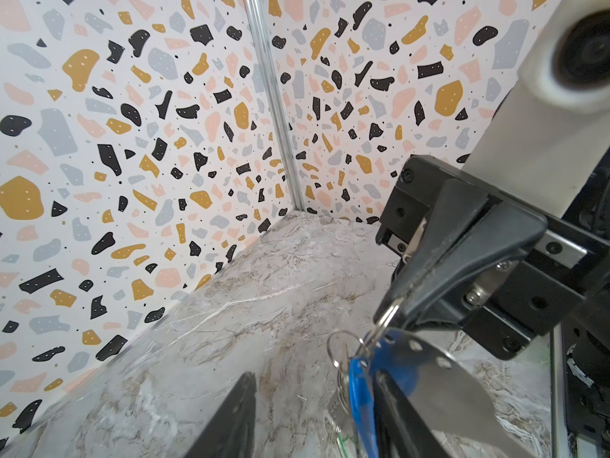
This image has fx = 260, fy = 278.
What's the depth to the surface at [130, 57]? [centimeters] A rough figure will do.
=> 54 cm
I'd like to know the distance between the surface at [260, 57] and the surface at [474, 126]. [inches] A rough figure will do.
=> 23 in
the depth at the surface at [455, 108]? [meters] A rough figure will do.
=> 0.57 m
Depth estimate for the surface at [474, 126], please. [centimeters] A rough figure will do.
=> 57 cm
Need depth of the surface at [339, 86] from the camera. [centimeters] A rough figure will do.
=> 70 cm
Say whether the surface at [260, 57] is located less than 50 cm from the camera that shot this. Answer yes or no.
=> no
